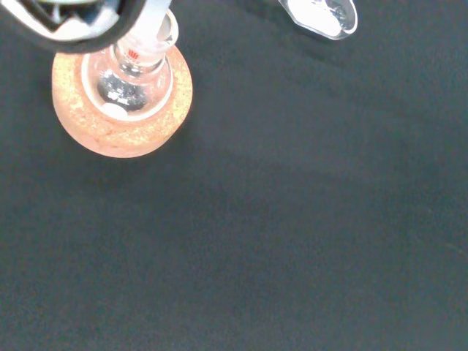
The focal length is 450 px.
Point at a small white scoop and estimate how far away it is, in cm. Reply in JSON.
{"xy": [322, 14], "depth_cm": 35.3}
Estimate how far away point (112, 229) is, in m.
0.268
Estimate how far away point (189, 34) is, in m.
0.314
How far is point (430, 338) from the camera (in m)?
0.343
